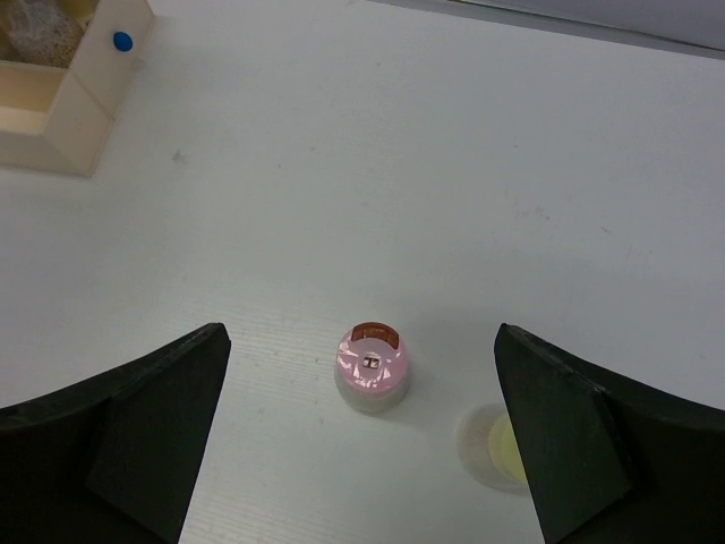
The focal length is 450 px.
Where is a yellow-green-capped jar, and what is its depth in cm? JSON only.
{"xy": [493, 448], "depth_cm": 28.8}
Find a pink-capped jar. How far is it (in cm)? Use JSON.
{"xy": [370, 368], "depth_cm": 28.4}
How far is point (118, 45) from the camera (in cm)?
46.4
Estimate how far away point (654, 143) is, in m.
0.457
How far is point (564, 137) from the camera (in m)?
0.461
